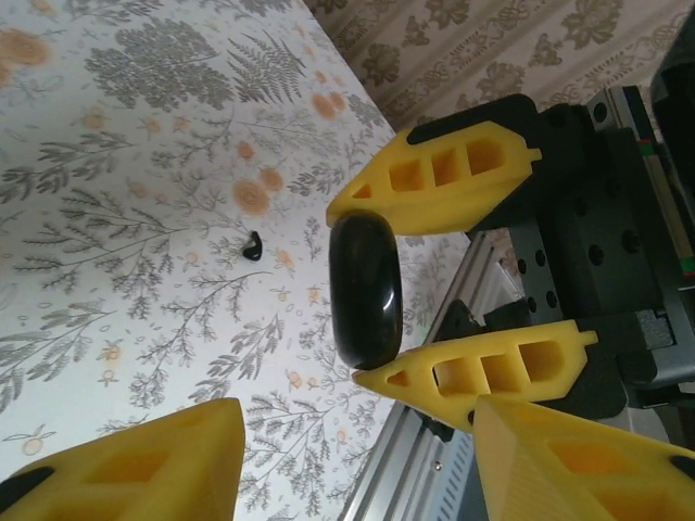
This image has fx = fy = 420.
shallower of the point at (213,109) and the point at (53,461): The point at (53,461).
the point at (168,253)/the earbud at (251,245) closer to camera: The point at (168,253).
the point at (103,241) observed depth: 0.300m.
